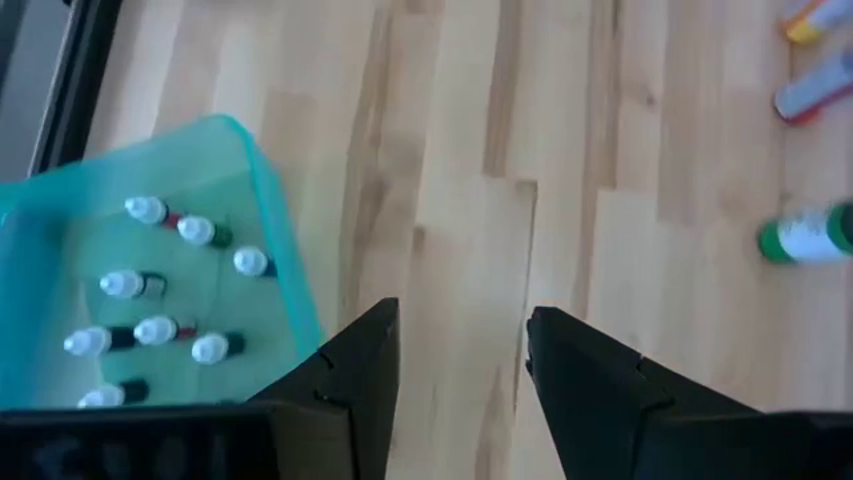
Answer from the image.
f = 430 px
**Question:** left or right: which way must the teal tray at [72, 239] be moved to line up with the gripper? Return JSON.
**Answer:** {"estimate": "right"}

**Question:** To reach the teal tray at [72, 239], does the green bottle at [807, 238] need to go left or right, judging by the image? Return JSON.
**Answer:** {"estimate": "left"}

